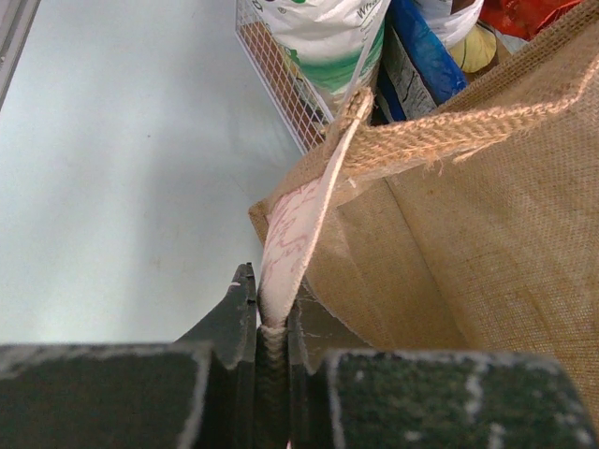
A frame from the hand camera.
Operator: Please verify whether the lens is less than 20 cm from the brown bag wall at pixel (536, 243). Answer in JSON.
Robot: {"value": false}
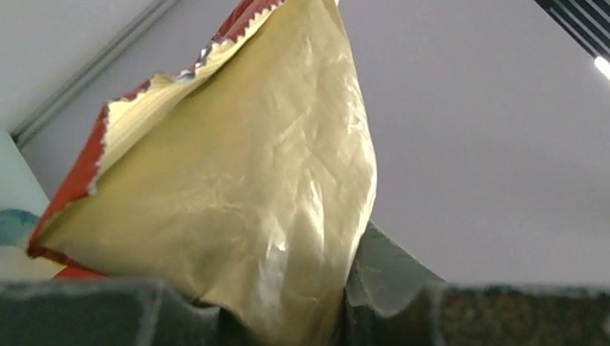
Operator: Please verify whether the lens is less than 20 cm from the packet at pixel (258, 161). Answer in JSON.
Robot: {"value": true}
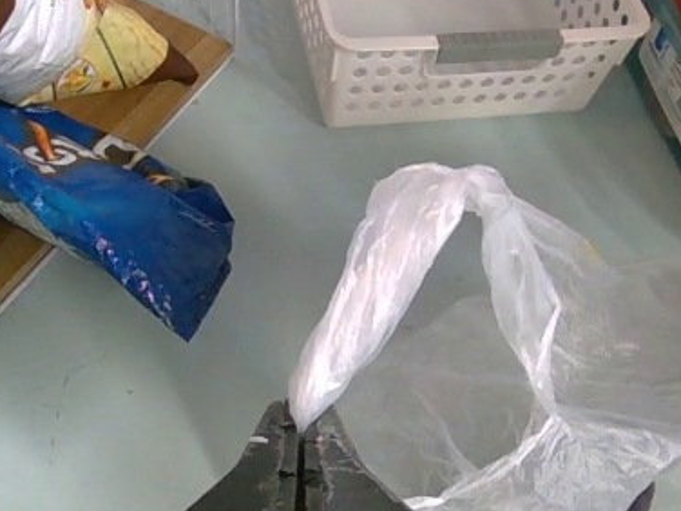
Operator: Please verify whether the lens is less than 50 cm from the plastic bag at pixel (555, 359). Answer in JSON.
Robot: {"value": true}
